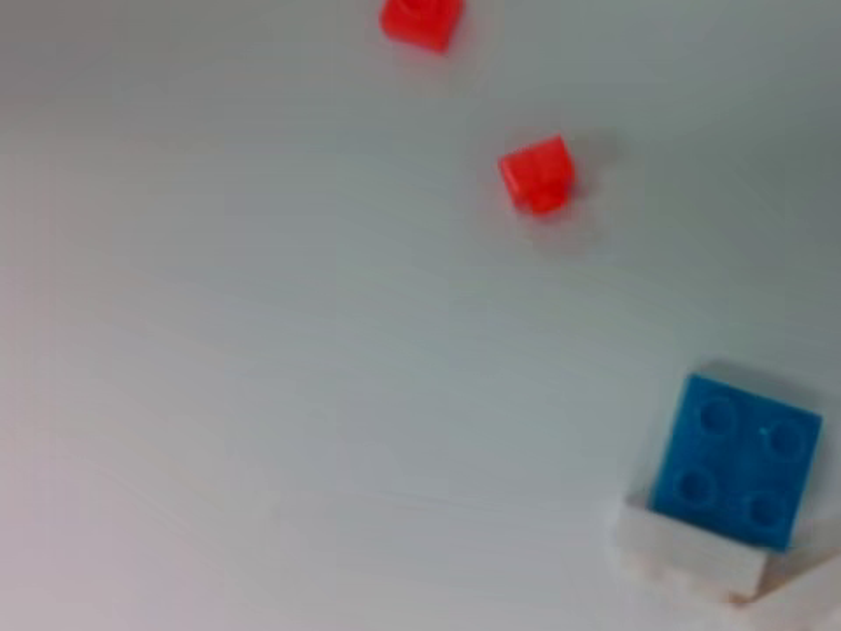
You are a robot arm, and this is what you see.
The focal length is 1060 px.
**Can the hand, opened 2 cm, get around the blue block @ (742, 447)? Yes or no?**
No.

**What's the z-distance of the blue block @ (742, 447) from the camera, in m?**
Approx. 0.237 m.

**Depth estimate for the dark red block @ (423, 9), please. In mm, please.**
Approx. 259 mm.

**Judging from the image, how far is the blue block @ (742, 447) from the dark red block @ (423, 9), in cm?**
Approx. 12.9 cm.

